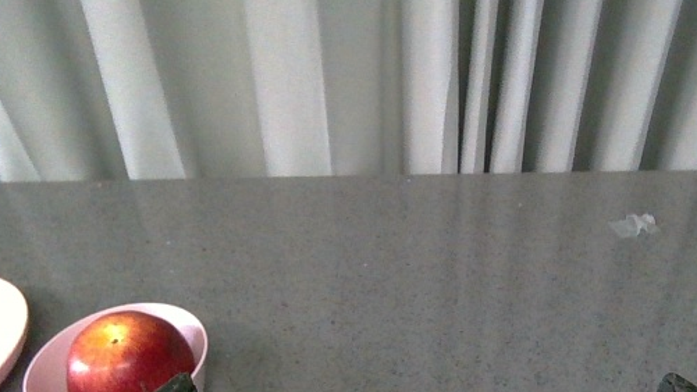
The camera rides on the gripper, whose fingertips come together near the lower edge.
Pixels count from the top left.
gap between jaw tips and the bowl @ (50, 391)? ~0.378 metres.
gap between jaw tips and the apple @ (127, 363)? ~0.292 metres.
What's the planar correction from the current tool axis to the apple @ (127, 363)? Left: 0.164 metres, then down: 0.152 metres.
